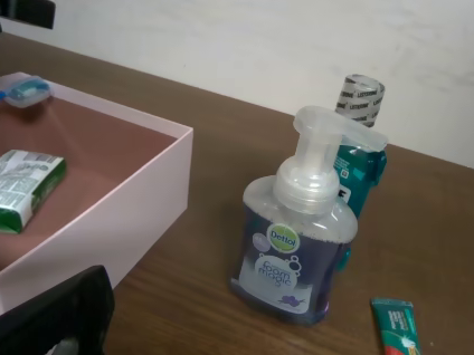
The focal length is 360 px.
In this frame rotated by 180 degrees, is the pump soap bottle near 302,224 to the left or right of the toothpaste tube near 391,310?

Right

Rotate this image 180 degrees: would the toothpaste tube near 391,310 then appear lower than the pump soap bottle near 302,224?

No

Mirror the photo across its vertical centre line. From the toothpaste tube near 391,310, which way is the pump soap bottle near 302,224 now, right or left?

Right

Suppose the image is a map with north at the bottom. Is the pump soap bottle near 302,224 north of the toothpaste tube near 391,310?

No

